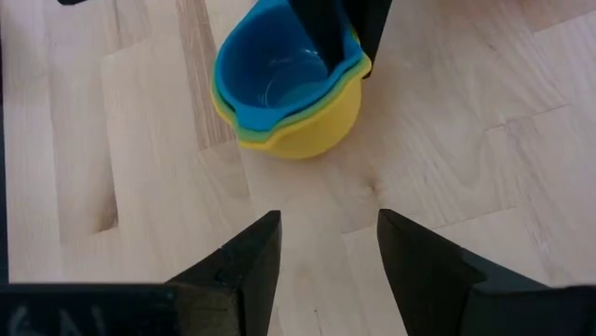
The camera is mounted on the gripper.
> How far sideways must you move the gripper to be aligned with the nested cups seen at 287,89?
Just about 18 millimeters left.
> From the fingertips, how far forward (along the gripper axis) is the nested cups seen at 287,89?
Looks like 86 millimeters.
